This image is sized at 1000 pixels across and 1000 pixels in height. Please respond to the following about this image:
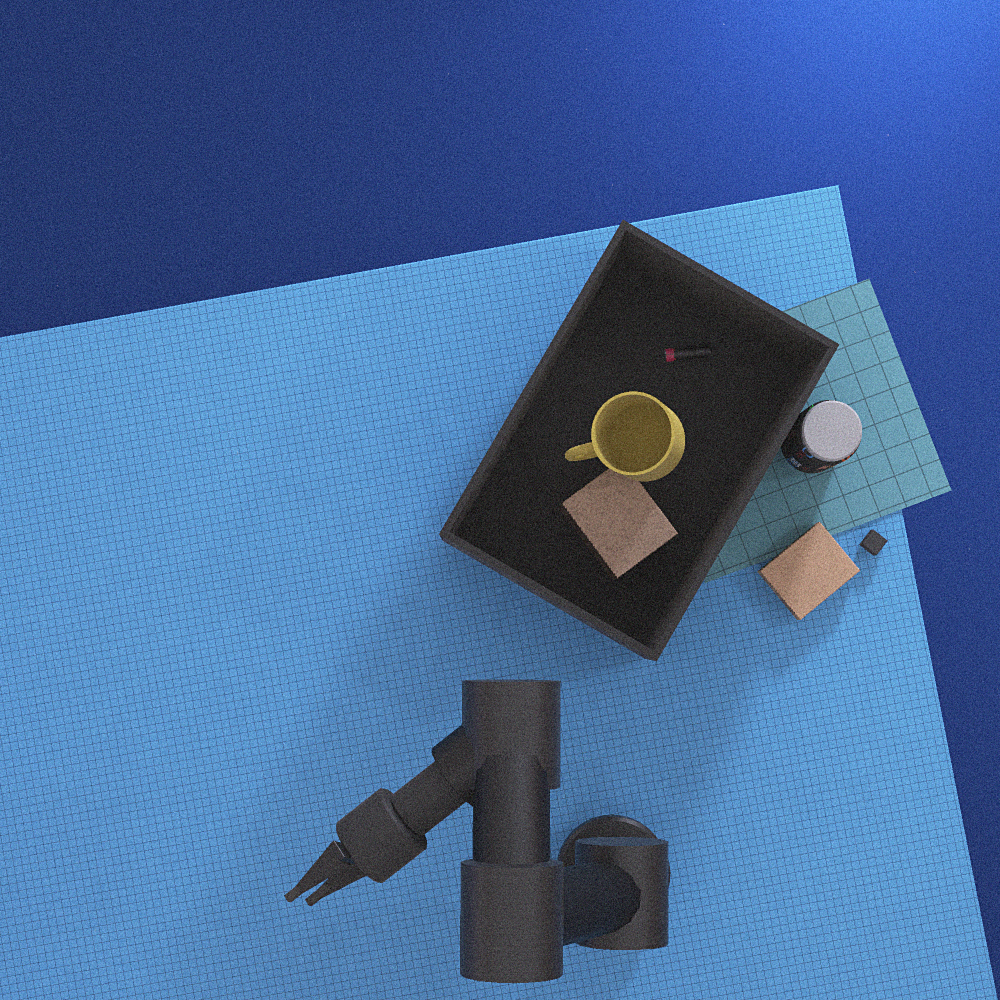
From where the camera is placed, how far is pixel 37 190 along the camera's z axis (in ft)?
9.777

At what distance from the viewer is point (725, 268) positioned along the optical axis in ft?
7.730

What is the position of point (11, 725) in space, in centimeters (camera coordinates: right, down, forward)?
(-54.1, 25.0, 232.4)

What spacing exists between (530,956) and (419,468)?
2.122ft

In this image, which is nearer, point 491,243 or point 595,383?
point 595,383

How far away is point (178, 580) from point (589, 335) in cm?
53.4

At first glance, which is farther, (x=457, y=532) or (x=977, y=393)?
(x=977, y=393)

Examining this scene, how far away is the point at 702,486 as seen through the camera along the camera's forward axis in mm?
2335

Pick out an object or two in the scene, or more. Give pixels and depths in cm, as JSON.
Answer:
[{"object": "battery", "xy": [687, 353], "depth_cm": 233.0}, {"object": "box", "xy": [808, 571], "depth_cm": 230.7}]

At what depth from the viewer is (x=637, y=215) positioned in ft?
9.775

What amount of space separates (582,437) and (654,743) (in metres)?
0.349

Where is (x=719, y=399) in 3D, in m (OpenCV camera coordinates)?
(0.245, -0.112, 2.341)

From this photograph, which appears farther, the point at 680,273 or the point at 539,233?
the point at 539,233

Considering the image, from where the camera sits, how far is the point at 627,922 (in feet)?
6.812

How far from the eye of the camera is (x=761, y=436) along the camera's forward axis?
2.339 meters

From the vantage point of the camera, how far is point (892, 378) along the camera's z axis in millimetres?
2346

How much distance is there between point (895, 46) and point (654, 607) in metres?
1.090

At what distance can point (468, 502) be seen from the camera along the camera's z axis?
7.269ft
